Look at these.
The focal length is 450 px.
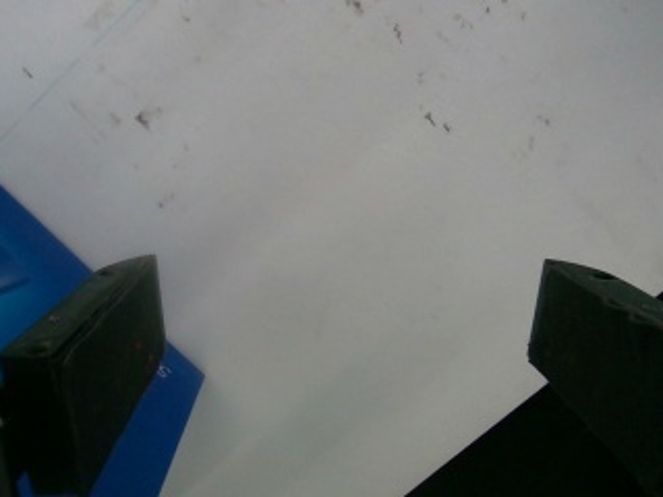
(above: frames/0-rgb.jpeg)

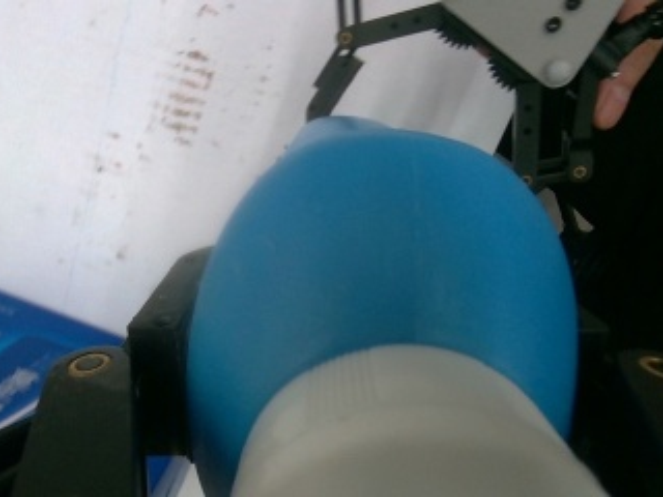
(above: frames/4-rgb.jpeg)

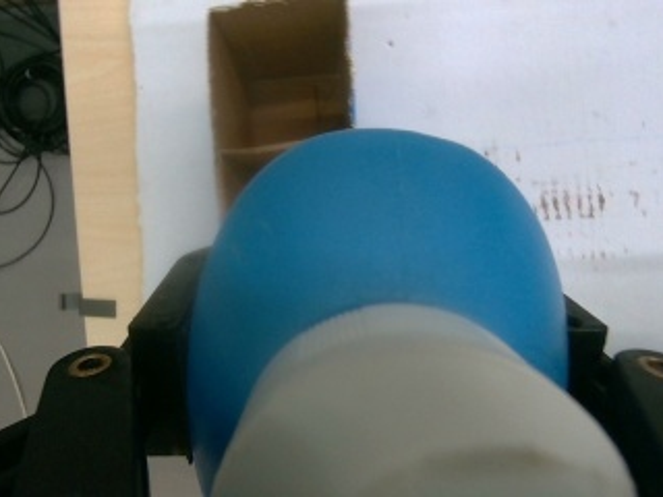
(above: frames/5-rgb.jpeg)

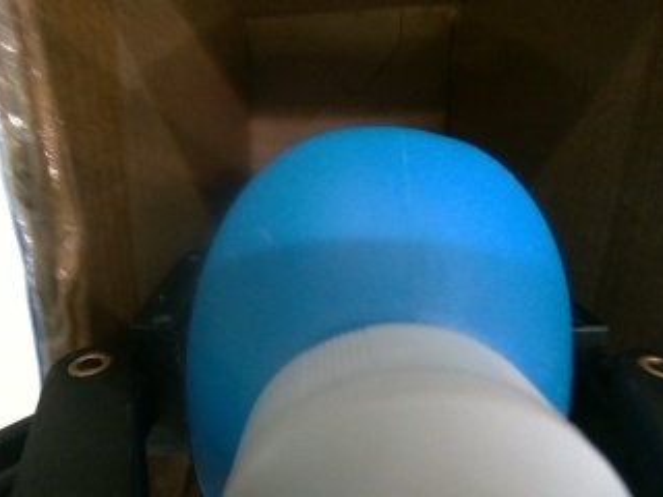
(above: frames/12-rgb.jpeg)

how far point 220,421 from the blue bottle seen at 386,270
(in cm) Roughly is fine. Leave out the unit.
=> 4
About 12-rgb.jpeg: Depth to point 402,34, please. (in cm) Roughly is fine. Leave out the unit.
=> 22
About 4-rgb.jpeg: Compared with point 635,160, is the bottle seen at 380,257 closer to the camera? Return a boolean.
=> true
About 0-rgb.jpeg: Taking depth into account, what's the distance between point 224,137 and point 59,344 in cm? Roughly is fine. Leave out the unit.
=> 21
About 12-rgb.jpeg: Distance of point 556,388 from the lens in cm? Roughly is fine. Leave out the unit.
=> 8
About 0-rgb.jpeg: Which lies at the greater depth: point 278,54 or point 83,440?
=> point 278,54
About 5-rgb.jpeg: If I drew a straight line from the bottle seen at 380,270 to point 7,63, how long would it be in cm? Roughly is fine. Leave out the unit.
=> 151
